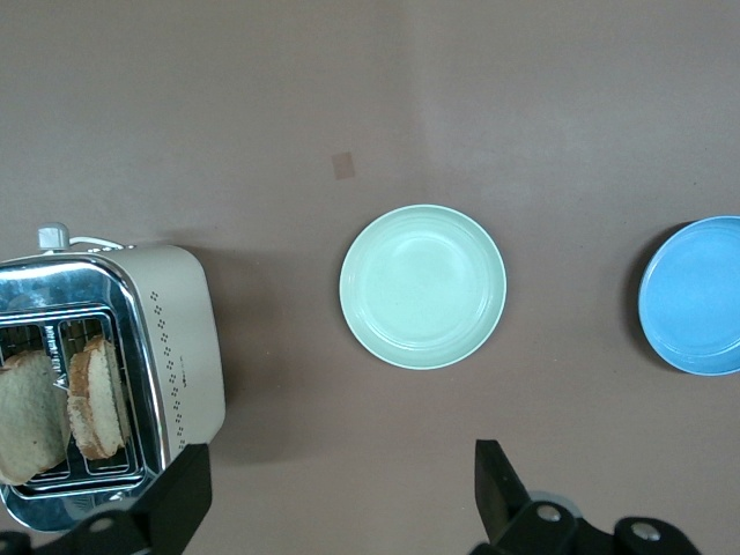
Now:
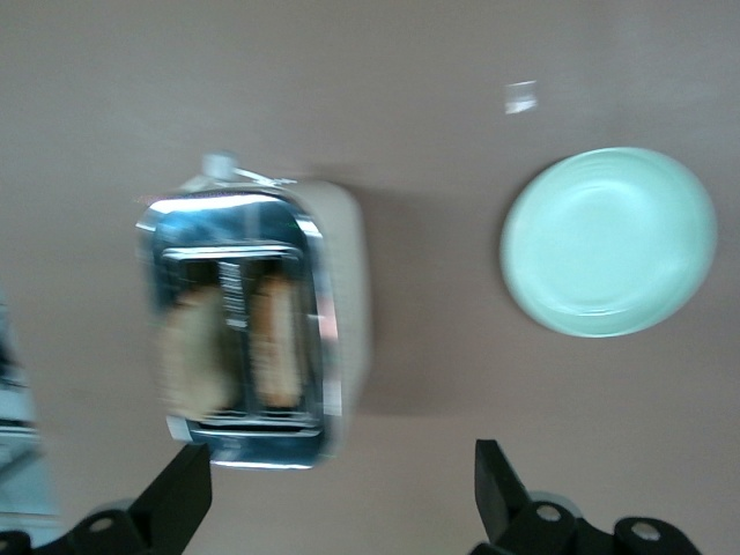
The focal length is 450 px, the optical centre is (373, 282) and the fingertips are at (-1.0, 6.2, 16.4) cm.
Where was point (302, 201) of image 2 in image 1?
[115, 266]
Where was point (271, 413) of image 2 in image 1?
[96, 469]
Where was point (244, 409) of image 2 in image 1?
[66, 469]
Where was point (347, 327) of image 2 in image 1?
[171, 377]
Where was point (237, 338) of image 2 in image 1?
[59, 397]
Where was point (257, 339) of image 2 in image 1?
[73, 394]
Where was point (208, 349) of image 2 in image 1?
[28, 411]
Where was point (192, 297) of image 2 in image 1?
[9, 361]
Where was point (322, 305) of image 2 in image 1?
[140, 359]
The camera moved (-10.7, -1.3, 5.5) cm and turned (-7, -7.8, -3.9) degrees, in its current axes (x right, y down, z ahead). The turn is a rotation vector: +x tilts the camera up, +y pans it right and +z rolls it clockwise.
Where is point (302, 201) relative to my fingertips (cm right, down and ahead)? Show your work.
Same point in image 1: (115, 266)
Lens distortion: small
Corrected for the turn = (115, 266) rotated by (7, 7.8, 3.9) degrees = (191, 199)
Disparity in x = 191 - 302 = -111 px
Pixels from centre = 191 - 373 = -182 px
Depth = (focal length · move right - pixels from centre · move ahead) / disparity = (450 · (-10.7) - (-182) · 5.5) / (-111) = (-4815 - (-1001)) / (-111) = -3814 / (-111) = 34.4 cm
Right of the camera = (x - centre x) · depth / focal length = (302 - 373) · 34.4 / 450 = -5.4 cm
Down from the camera = (y - centre y) · depth / focal length = (201 - 282) · 34.4 / 450 = -6.2 cm
From the fingertips = (right, down, depth) - fingertips = (-5.4, -6.2, 34.4) - (-1.0, 6.2, 16.4) = (-4.4, -12.4, 18.0) cm
Between the fingers? no
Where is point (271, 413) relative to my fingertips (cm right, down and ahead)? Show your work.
Same point in image 1: (96, 469)
Lens distortion: small
Corrected for the turn = (96, 469) rotated by (7, 7.8, 3.9) degrees = (174, 382)
Disparity in x = 174 - 271 = -97 px
Pixels from centre = 174 - 373 = -199 px
Depth = (focal length · move right - pixels from centre · move ahead) / disparity = (450 · (-10.7) - (-199) · 5.5) / (-97) = (-4815 - (-1094.5)) / (-97) = -3720.5 / (-97) = 38.4 cm
Right of the camera = (x - centre x) · depth / focal length = (271 - 373) · 38.4 / 450 = -8.7 cm
Down from the camera = (y - centre y) · depth / focal length = (413 - 282) · 38.4 / 450 = 11.2 cm
From the fingertips = (right, down, depth) - fingertips = (-8.7, 11.2, 38.4) - (-1.0, 6.2, 16.4) = (-7.7, 5.0, 22.0) cm
Between the fingers? no
